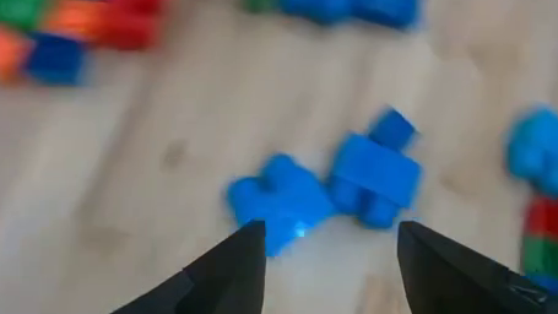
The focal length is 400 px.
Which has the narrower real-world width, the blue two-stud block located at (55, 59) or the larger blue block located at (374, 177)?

The blue two-stud block.

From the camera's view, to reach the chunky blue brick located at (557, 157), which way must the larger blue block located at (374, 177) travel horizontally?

Right.

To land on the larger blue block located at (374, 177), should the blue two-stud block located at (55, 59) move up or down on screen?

Down.

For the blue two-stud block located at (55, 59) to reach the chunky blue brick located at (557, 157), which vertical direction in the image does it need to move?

Down.

